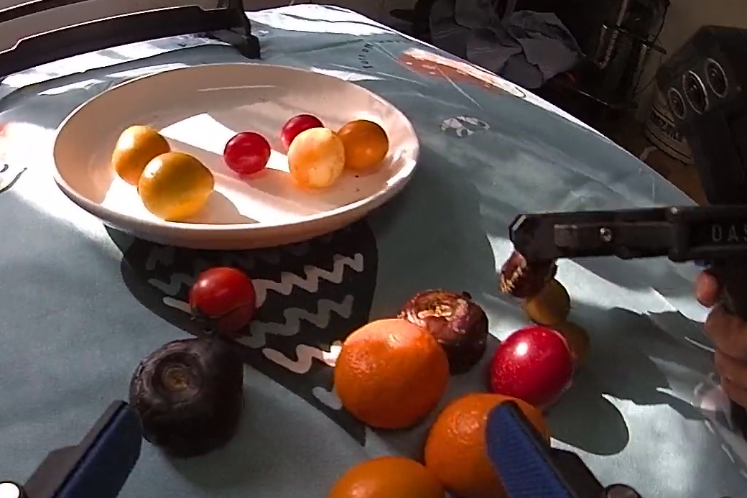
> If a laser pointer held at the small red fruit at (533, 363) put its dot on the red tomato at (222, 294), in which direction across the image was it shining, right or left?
Left.
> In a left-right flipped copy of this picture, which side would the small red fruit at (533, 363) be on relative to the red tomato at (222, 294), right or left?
Left.
